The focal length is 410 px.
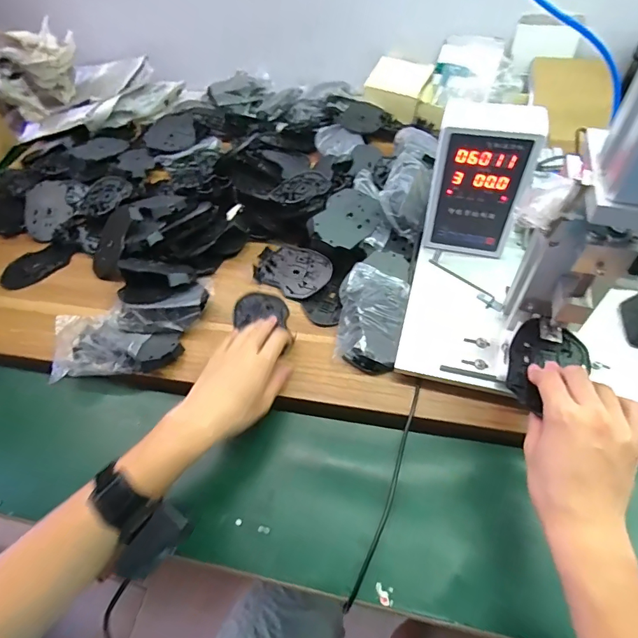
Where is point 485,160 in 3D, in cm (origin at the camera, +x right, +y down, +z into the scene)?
(19.1, -18.2, 47.6)

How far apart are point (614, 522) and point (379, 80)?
0.914 meters

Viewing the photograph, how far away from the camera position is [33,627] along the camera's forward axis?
1.143 ft

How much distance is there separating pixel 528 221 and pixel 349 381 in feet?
0.837

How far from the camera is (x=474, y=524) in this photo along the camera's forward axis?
434mm

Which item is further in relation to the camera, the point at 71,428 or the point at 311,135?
the point at 311,135

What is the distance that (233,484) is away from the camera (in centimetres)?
48.0

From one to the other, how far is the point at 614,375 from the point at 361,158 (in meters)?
0.488

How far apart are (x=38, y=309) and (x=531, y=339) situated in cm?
64.7

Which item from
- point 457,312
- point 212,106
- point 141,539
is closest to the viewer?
point 141,539

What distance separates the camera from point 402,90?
91.9 cm

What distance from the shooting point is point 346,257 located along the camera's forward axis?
56.8 cm

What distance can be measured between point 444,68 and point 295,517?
34.88 inches

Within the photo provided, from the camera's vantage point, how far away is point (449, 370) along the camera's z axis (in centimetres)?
46.7

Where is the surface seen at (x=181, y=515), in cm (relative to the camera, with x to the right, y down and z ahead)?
(-12.2, 17.3, 36.6)

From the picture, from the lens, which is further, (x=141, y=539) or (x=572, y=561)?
(x=141, y=539)

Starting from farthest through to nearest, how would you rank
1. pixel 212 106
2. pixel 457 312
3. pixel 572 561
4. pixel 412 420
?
pixel 212 106
pixel 457 312
pixel 412 420
pixel 572 561

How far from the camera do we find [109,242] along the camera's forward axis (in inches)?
24.89

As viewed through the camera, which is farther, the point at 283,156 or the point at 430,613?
the point at 283,156

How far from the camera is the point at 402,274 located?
56.7 cm

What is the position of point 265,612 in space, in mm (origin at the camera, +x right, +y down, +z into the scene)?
(-66, 360, 507)

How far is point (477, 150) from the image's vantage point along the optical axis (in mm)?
471

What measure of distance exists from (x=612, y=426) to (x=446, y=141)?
0.333 m
